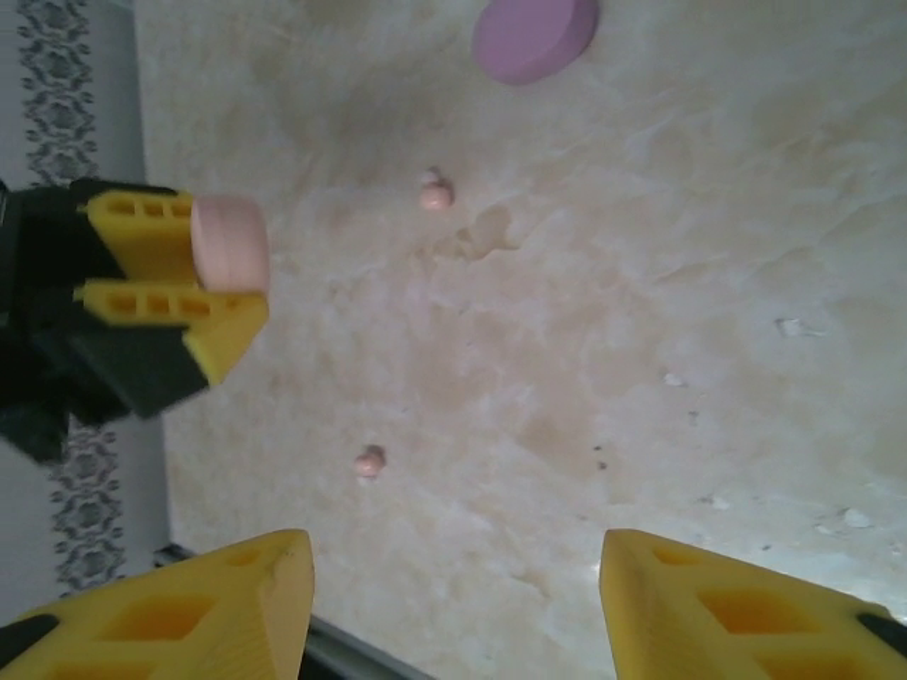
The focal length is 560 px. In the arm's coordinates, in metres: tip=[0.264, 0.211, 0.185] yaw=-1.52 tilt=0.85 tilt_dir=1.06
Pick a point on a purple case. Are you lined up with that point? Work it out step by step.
Purple case: pixel (534, 36)
Going straight down, the gripper lands at: (759, 420)
Gap right in the image ~ -0.090 m
Gap up in the image ~ 0.172 m
Image right, in the arm's axes = (cos(yaw), sin(yaw)) = (cos(-1.52), sin(-1.52)) = (0.051, -0.999)
Image up, in the arm's axes = (-sin(yaw), cos(yaw)) = (0.999, 0.051)
Move = gap right * image right + gap up * image up = -0.090 * (0.051, -0.999) + 0.172 * (0.999, 0.051) = (0.167, 0.099) m
Goal = tip + move = (0.264, 0.211) + (0.167, 0.099) = (0.431, 0.310) m
Length of the move = sqrt(0.167**2 + 0.099**2) = 0.194 m
Lined up (within 0.02 m)? 0.194 >= 0.02, so no
